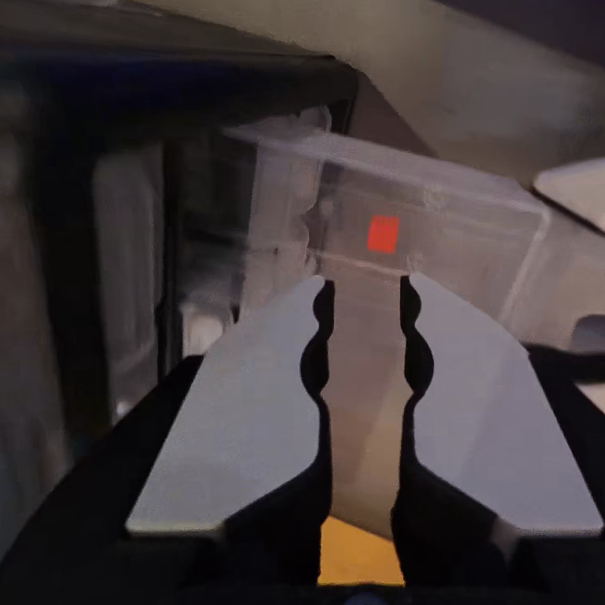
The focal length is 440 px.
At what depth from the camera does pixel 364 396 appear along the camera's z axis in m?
0.344

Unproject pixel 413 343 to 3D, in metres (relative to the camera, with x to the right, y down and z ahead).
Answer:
(0.027, 0.010, 0.100)

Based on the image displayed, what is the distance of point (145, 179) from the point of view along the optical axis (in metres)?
0.101

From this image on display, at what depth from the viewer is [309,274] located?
184 millimetres

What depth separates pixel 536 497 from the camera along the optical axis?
0.060 metres

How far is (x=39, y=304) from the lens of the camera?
0.279 ft

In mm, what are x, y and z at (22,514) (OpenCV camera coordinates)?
(-67, 53, 122)

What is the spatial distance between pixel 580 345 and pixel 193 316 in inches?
5.85

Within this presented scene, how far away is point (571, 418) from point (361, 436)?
0.306m

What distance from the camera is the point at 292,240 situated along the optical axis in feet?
0.560

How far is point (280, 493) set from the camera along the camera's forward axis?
2.63 inches

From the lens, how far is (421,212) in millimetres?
150

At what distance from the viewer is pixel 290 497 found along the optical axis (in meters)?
0.068

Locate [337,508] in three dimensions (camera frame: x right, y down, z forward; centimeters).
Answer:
(3.8, 19.5, 41.5)
